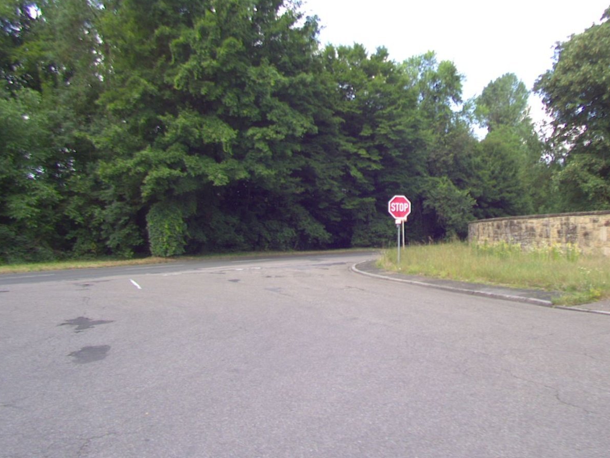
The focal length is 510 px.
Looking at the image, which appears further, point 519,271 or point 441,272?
point 441,272

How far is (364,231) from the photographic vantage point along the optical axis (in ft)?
147

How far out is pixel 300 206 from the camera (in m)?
42.7

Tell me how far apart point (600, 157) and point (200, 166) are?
2891 cm

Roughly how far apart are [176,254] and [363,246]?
60.4 feet

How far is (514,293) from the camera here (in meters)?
11.9

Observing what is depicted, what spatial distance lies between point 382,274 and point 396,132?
23.4 metres

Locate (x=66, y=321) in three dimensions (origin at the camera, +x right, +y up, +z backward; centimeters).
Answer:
(-397, -151, -927)

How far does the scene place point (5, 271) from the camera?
24.3 meters

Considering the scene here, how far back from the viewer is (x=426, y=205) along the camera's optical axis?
54.7 m

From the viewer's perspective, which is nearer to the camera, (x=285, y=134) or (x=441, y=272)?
(x=441, y=272)

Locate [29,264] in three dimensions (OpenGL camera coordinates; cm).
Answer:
(-1465, -186, -2984)

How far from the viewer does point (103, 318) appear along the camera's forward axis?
9.41m

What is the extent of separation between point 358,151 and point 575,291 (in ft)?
96.1

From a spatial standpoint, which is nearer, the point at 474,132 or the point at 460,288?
the point at 460,288

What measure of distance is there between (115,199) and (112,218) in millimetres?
1092

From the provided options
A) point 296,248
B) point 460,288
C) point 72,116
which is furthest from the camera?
point 296,248

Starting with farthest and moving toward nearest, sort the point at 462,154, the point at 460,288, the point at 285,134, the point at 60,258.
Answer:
the point at 462,154 → the point at 60,258 → the point at 285,134 → the point at 460,288

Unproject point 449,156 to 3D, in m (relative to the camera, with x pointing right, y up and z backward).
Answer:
(16.12, 7.88, -55.82)

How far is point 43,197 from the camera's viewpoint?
97.9 ft

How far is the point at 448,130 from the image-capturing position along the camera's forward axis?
56298 mm

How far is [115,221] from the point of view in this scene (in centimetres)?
3358

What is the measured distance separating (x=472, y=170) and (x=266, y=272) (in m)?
48.7
